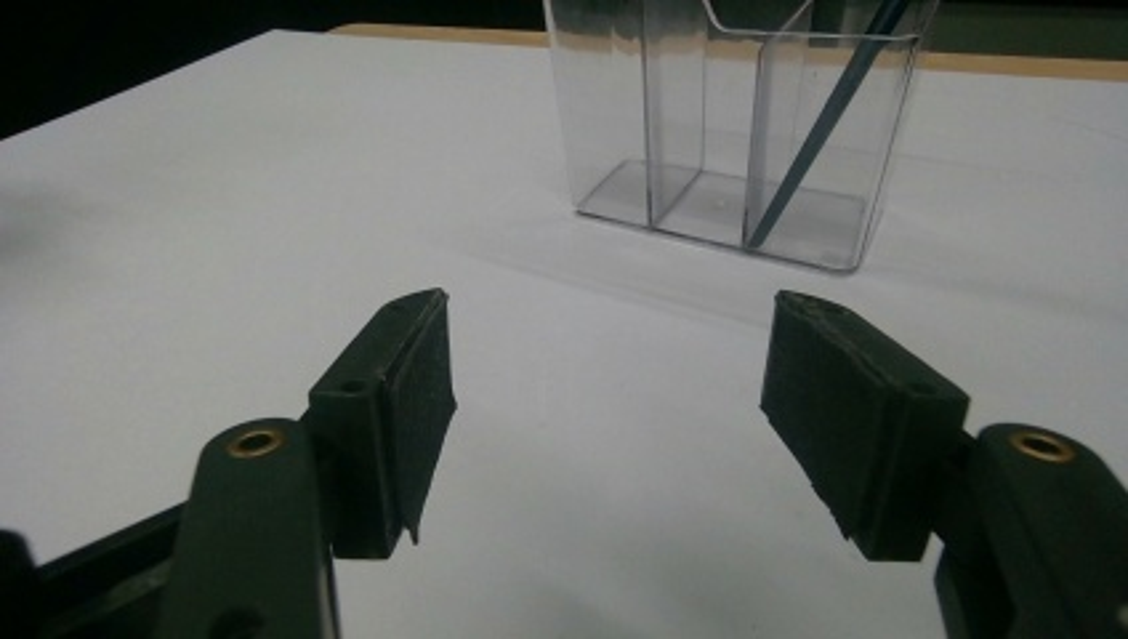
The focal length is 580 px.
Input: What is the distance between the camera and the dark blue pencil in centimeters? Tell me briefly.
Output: Looks like 18.4 cm.
